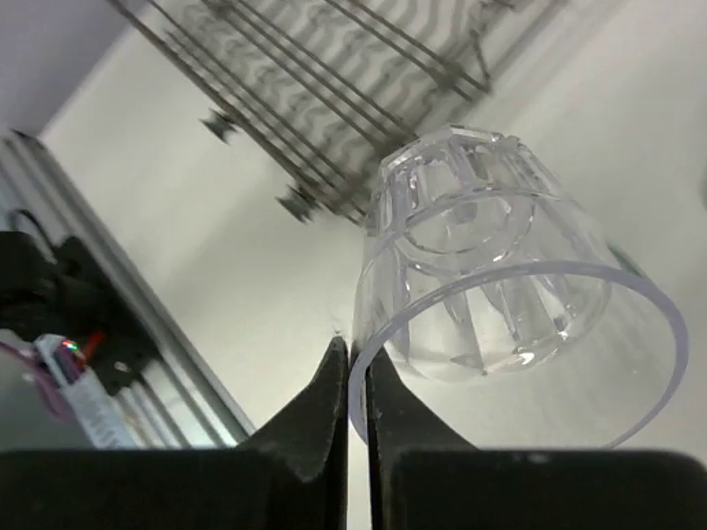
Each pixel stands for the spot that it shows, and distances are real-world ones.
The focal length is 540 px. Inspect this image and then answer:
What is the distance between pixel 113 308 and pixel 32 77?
1.152 feet

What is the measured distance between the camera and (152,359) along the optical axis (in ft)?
1.793

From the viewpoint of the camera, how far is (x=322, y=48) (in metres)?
0.556

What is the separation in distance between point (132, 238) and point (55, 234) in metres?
0.120

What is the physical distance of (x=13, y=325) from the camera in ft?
1.556

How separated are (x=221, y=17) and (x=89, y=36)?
216mm

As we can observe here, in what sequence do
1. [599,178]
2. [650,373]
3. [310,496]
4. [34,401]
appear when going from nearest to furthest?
[310,496], [650,373], [599,178], [34,401]

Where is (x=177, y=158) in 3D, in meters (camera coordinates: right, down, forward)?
(-0.195, -0.119, 0.600)

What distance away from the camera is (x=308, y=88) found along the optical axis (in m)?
0.545

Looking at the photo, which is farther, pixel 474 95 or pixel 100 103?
pixel 100 103

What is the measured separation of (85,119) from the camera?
0.673 m

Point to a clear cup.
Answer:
(518,289)

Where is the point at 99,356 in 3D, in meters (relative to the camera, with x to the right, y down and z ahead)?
(-0.266, 0.096, 0.561)

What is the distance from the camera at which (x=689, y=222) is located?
0.394 m

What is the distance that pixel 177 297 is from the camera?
555 mm

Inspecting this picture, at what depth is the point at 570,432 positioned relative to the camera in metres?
0.391

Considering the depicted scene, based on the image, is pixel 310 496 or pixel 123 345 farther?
pixel 123 345

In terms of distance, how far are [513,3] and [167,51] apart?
0.384 meters
